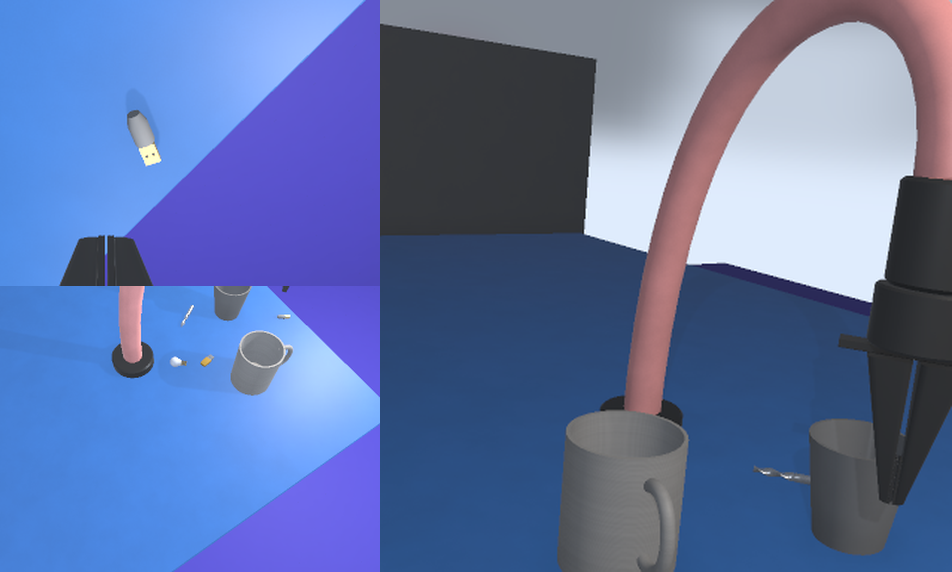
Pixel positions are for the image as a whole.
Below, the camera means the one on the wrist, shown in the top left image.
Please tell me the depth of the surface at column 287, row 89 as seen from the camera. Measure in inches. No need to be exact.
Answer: roughly 47 in
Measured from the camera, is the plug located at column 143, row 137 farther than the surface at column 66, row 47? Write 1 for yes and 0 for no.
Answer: 1
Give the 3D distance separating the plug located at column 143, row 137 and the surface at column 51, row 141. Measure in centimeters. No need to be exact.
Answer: roughly 5 cm
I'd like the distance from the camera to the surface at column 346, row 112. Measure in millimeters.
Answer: roughly 1266 mm
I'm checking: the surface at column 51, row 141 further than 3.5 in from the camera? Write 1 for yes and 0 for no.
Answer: 1
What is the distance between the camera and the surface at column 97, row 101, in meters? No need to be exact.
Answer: roughly 0.18 m
